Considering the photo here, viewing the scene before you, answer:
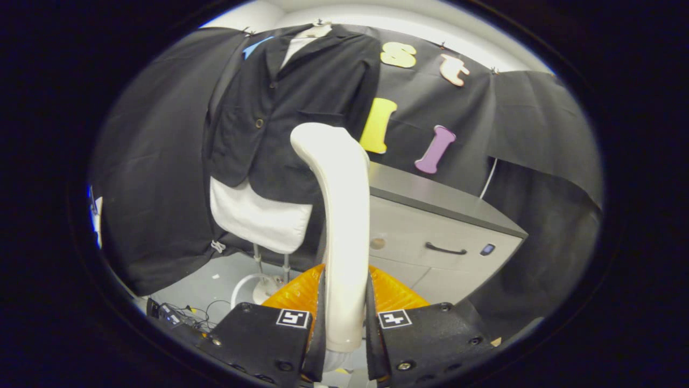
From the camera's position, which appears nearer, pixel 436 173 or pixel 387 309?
pixel 387 309

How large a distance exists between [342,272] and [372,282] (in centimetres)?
2.2

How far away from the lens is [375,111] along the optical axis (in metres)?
0.669

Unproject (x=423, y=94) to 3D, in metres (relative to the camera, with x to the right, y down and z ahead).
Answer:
(0.324, -0.508, 0.574)

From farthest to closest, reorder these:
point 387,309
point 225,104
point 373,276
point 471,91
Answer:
point 471,91 > point 225,104 > point 373,276 > point 387,309

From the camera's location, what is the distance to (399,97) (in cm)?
61.3

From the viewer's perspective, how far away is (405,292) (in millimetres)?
85

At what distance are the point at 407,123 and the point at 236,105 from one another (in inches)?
25.94

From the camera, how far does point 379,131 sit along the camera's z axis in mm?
705

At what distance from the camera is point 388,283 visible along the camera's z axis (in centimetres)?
10.0

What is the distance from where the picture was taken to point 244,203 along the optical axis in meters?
0.310

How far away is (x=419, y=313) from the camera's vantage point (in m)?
0.056

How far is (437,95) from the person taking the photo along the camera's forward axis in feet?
1.831

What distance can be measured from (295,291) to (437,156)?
31.50 inches

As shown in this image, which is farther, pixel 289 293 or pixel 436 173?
pixel 436 173

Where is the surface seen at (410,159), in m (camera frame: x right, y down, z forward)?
(0.279, -0.190, 0.737)

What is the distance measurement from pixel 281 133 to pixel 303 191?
4.82 inches
